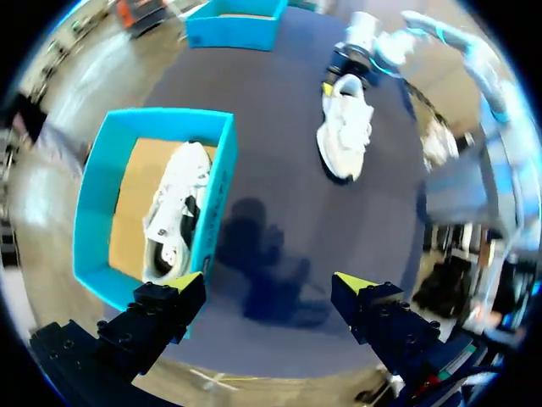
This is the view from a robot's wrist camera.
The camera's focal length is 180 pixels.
Question: Would pixel x=223, y=314 be more than 600 mm from the camera in this shot? Yes or no?
Answer: No.

Question: At what distance from the camera does pixel x=263, y=304 appear? Use mm.
Answer: Roughly 365 mm.

Question: Work out whether pixel x=217, y=91 or pixel x=192, y=127 is the more distant one.
Answer: Pixel x=217, y=91.

Question: Could you tell me how far apart pixel x=217, y=91 and pixel x=223, y=314 really are? Use mm.
Answer: Roughly 567 mm.

Question: Compute the depth of pixel x=297, y=67 in camera coordinates. Use mm.
Answer: Roughly 441 mm.

Question: If you stretched a string from pixel x=306, y=249 straight to pixel x=192, y=127, how long would it be? Use mm.
Answer: Roughly 351 mm.

